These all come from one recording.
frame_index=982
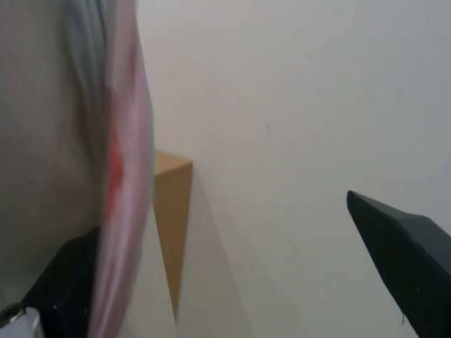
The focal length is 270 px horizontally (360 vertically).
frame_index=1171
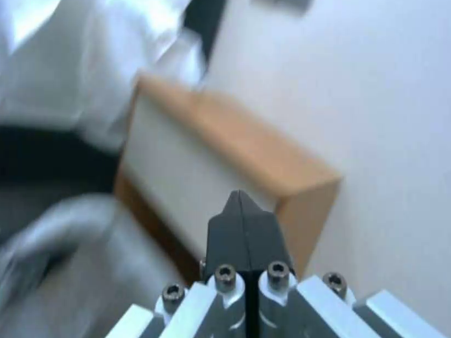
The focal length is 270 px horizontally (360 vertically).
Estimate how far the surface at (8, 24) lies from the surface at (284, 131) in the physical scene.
585 mm
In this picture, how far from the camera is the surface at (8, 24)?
337 mm
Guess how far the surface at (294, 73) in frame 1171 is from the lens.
701 mm
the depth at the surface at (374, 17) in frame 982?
564 mm
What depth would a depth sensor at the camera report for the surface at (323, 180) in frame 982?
616 mm
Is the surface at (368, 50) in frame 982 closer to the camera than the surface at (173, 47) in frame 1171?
yes
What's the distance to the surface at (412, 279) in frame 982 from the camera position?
87 mm
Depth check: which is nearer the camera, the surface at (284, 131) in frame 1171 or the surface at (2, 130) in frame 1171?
the surface at (2, 130) in frame 1171
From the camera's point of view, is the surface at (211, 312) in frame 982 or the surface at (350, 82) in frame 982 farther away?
the surface at (211, 312) in frame 982
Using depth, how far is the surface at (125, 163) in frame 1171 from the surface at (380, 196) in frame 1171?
574 mm
